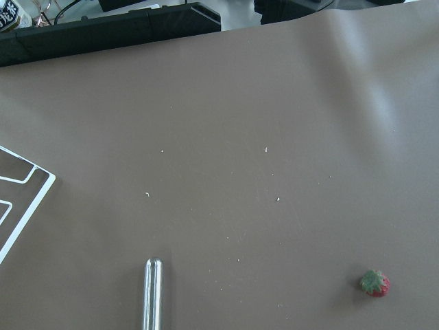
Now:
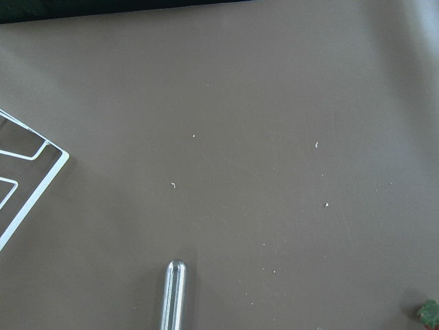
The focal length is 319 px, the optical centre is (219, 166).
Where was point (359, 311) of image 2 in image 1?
[312, 287]
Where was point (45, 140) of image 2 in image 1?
[34, 165]
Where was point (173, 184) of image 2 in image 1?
[147, 194]
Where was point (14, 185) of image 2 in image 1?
[8, 206]
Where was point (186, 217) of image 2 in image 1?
[160, 220]
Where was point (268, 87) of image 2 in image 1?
[222, 105]
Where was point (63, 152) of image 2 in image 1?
[50, 175]
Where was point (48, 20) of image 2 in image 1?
[30, 63]
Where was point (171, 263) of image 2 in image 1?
[148, 260]
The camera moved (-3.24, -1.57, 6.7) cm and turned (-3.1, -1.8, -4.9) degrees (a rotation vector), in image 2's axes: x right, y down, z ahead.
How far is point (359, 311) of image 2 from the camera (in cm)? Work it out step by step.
Same point in image 1: (312, 287)
Lens distortion: small
With the camera's turn undone = (312, 287) rotated by (3.1, 1.8, 4.9) degrees = (311, 276)
Disparity in x = 311 - 359 = -48 px
Pixels from centre = 311 - 219 = 92 px
Depth = (focal length × move right - pixels from centre × move ahead) / disparity = (319 × (-3.24) - 92 × 6.7) / (-48) = (-1033.56 - 616.4) / (-48) = -1649.96 / (-48) = 34.4 cm
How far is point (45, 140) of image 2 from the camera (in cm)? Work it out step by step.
Same point in image 1: (34, 165)
Lens distortion: small
With the camera's turn undone = (34, 165) rotated by (3.1, 1.8, 4.9) degrees = (48, 133)
Disparity in y = 133 - 140 = -7 px, too small to triangulate
Estimated depth ≈ 37.6 cm
